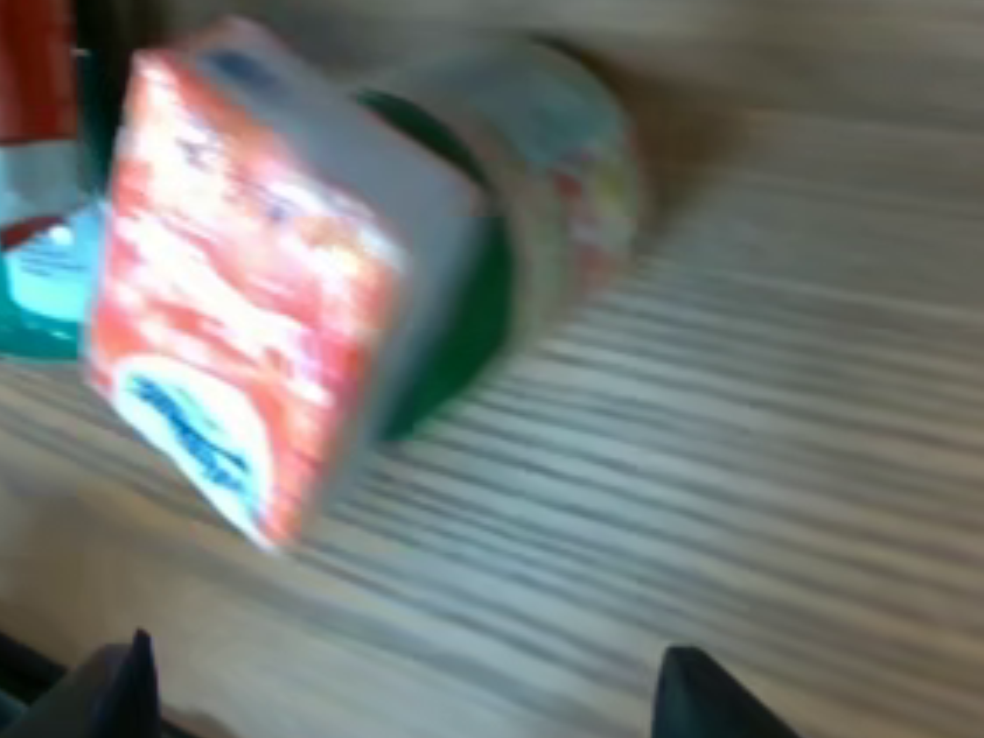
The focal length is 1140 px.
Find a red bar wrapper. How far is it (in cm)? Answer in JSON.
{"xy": [43, 110], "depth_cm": 31.8}
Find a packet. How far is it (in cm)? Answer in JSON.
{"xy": [292, 229], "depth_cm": 16.2}
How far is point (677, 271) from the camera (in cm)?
25.5
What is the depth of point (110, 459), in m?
0.42
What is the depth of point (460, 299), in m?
0.18
